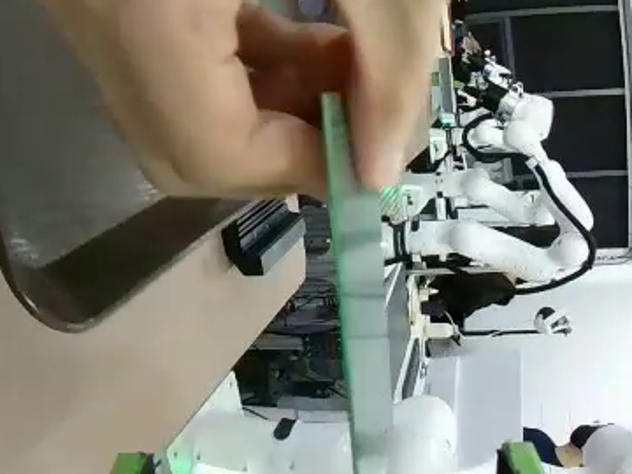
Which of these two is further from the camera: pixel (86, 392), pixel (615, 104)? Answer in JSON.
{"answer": "pixel (615, 104)"}

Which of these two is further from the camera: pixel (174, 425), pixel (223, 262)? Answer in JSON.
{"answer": "pixel (223, 262)"}

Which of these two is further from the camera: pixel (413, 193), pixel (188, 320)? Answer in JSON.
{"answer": "pixel (413, 193)"}

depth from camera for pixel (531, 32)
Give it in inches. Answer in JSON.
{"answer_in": 216}

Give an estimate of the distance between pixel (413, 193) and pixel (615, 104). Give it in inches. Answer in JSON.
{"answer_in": 148}

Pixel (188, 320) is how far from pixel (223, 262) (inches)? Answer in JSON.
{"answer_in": 5}

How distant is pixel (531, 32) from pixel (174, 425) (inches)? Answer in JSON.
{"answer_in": 224}

